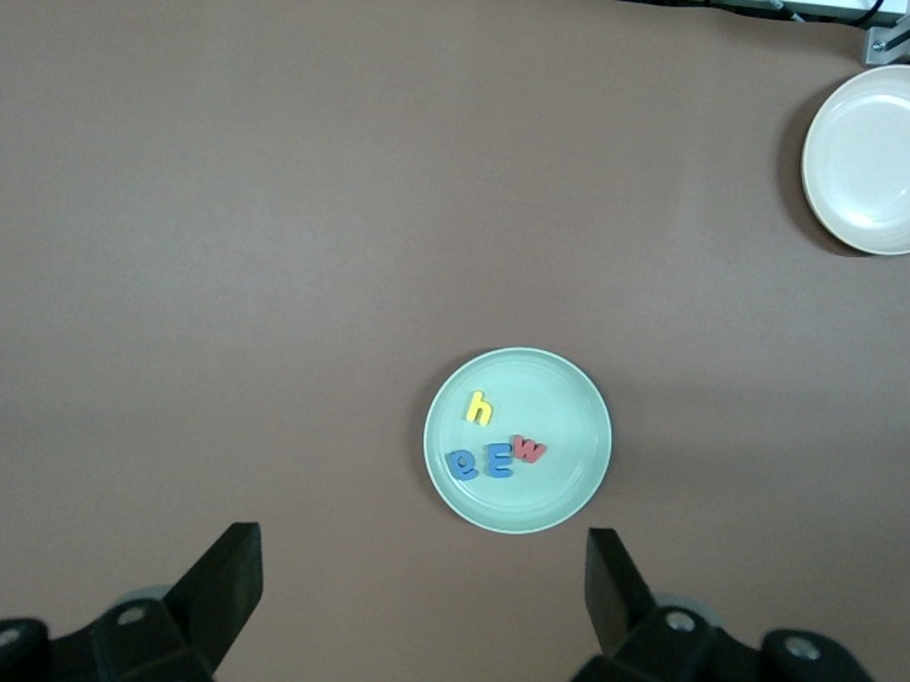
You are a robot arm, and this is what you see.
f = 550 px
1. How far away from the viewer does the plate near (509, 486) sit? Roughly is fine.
~24 inches
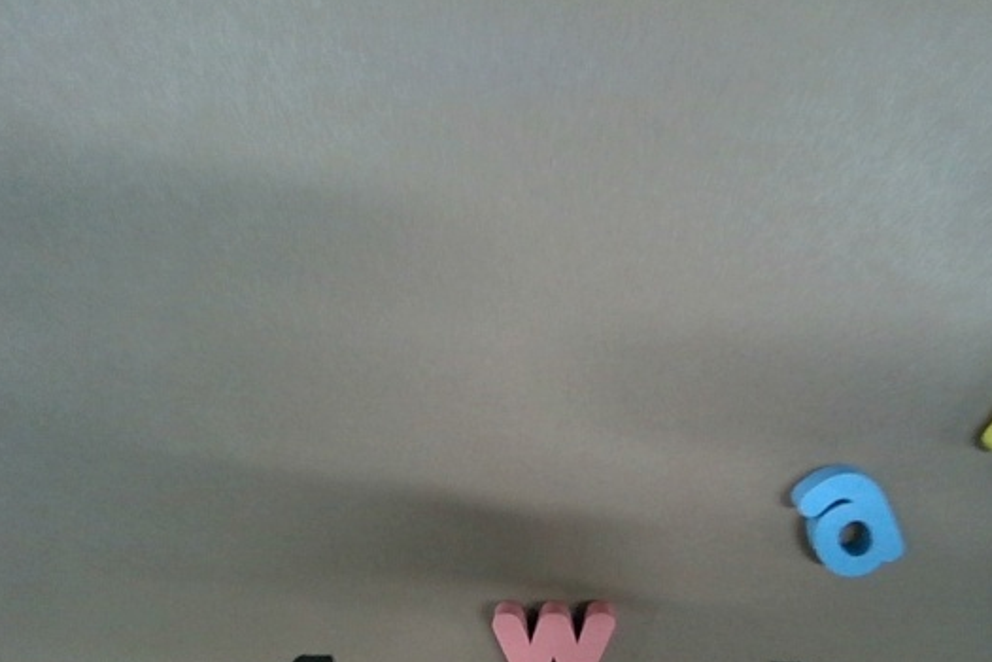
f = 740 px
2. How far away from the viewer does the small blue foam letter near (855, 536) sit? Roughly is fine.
~9 inches
